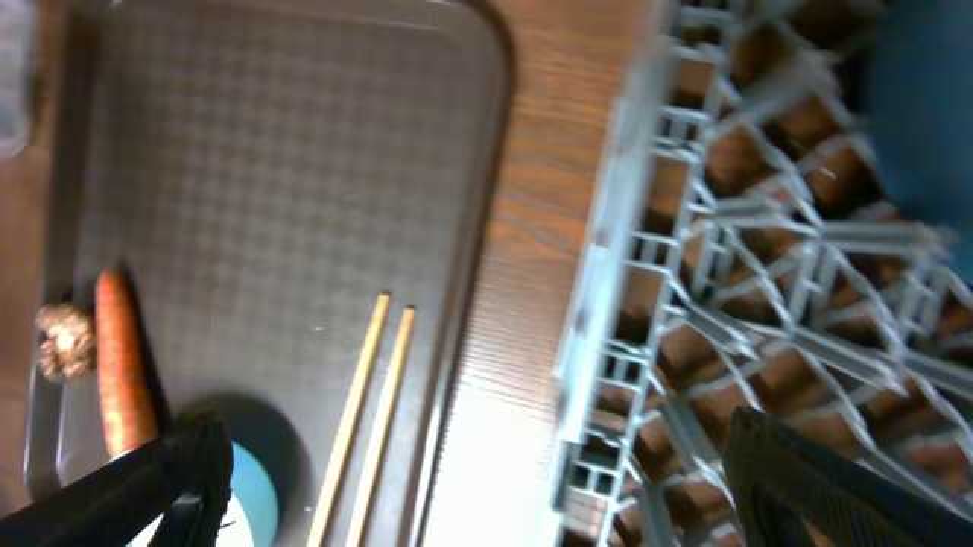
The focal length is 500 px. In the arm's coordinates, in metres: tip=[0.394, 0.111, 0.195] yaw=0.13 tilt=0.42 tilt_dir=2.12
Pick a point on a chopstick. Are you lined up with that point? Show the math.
Chopstick: pixel (373, 336)
Going straight down, the gripper lands at: (543, 314)
Error right in the picture ~ -0.107 m
Error up in the picture ~ -0.017 m
Picture right, in the arm's axes = (cos(yaw), sin(yaw)) = (cos(0.13), sin(0.13)) = (0.992, 0.130)
Picture up, in the arm's axes = (-sin(yaw), cos(yaw)) = (-0.130, 0.992)
Move = error right * picture right + error up * picture up = -0.107 * (0.992, 0.130) + (-0.017) * (-0.130, 0.992) = (-0.104, -0.031) m
Goal = tip + move = (0.394, 0.111) + (-0.104, -0.031) = (0.290, 0.080) m
Distance to move = sqrt((-0.104)**2 + (-0.031)**2) = 0.109 m
Lined up (within 0.02 m)? 0.109 >= 0.02, so no
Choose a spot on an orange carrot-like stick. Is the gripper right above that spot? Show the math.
Orange carrot-like stick: pixel (126, 412)
Going straight down, the gripper lands at: (543, 314)
Error right in the picture ~ -0.276 m
Error up in the picture ~ -0.074 m
Picture right, in the arm's axes = (cos(yaw), sin(yaw)) = (cos(0.13), sin(0.13)) = (0.992, 0.130)
Picture up, in the arm's axes = (-sin(yaw), cos(yaw)) = (-0.130, 0.992)
Move = error right * picture right + error up * picture up = -0.276 * (0.992, 0.130) + (-0.074) * (-0.130, 0.992) = (-0.264, -0.109) m
Goal = tip + move = (0.394, 0.111) + (-0.264, -0.109) = (0.130, 0.002) m
Distance to move = sqrt((-0.264)**2 + (-0.109)**2) = 0.286 m
Lined up (within 0.02 m)? 0.286 >= 0.02, so no
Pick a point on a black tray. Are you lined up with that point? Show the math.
Black tray: pixel (278, 126)
Going straight down, the gripper lands at: (543, 314)
Error right in the picture ~ -0.169 m
Error up in the picture ~ 0.115 m
Picture right, in the arm's axes = (cos(yaw), sin(yaw)) = (cos(0.13), sin(0.13)) = (0.992, 0.130)
Picture up, in the arm's axes = (-sin(yaw), cos(yaw)) = (-0.130, 0.992)
Move = error right * picture right + error up * picture up = -0.169 * (0.992, 0.130) + 0.115 * (-0.130, 0.992) = (-0.183, 0.092) m
Goal = tip + move = (0.394, 0.111) + (-0.183, 0.092) = (0.211, 0.203) m
Distance to move = sqrt((-0.183)**2 + 0.092**2) = 0.205 m
Lined up (within 0.02 m)? 0.205 >= 0.02, so no
